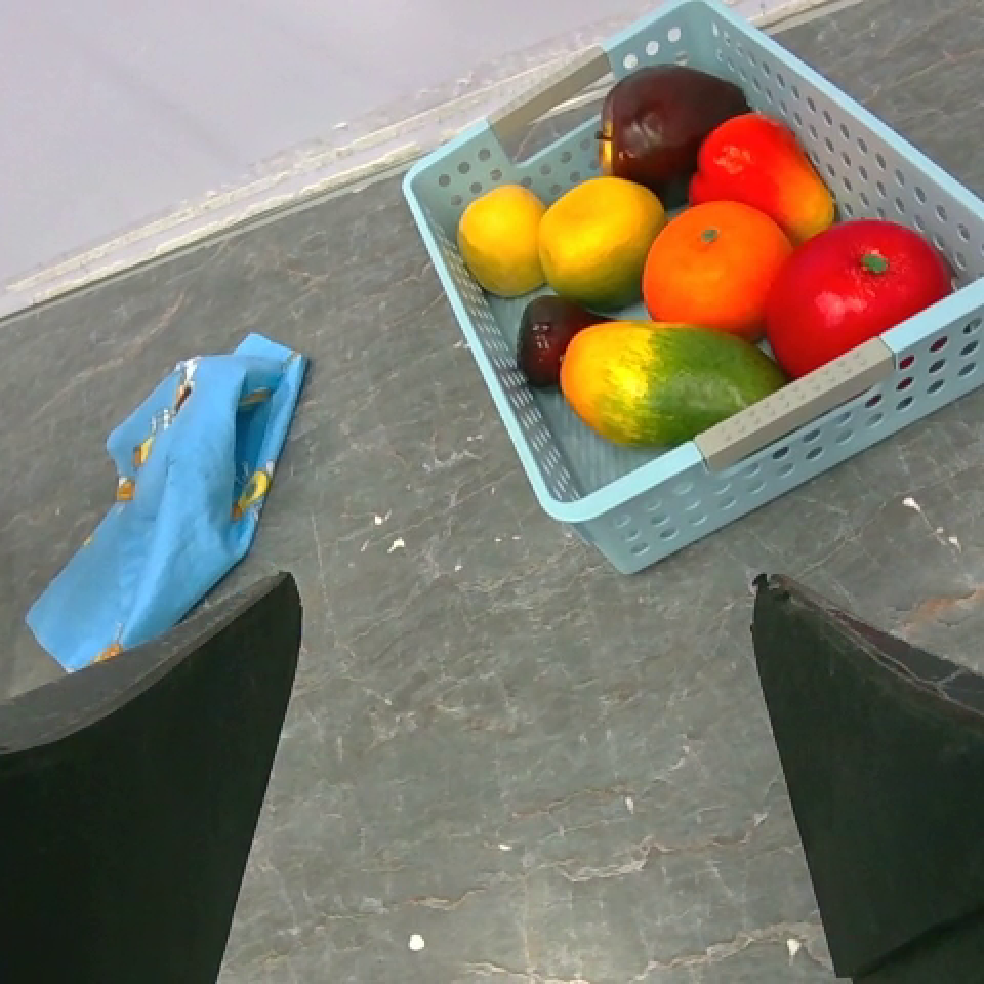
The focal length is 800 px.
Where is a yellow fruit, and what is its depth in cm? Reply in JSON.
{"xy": [499, 224], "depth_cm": 47.5}
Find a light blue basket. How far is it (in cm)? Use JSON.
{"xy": [640, 503], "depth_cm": 32.3}
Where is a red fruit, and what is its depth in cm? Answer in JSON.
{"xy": [857, 277], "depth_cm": 32.8}
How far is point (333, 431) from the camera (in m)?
0.528
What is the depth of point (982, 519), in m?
0.334
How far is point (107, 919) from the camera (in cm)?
8.3
